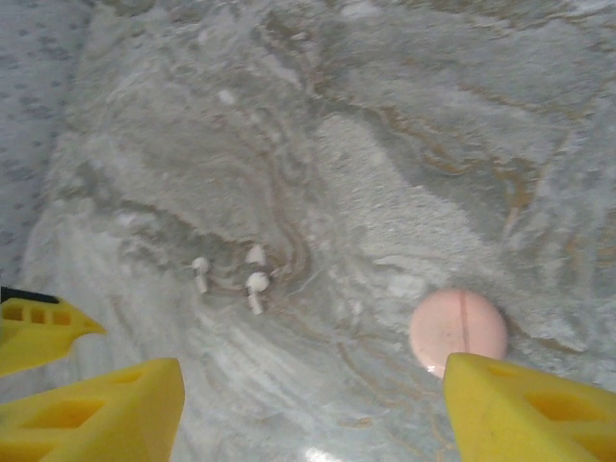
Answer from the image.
What distance separates pixel column 424, row 299 from the camera? Measure in inches. Round it.
Roughly 8 inches.

What's the depth to pixel column 427, row 205? Measure in inches. Round it.
About 9 inches.

Give the range difference of pixel column 267, row 15 relative to pixel column 132, row 388. Measure in inches. Round it.
Something like 12 inches.

how far away is pixel column 132, row 388 from pixel column 267, row 15
Measure in inches. Round it.
They're about 16 inches apart.

Next, the distance between pixel column 424, row 299 and pixel column 226, row 241. Measure in inches. Round it.
Somewhere around 8 inches.

Work out how far pixel column 450, row 210 is from the camera's viewpoint. Measure in inches. Round it.
It's roughly 9 inches from the lens.

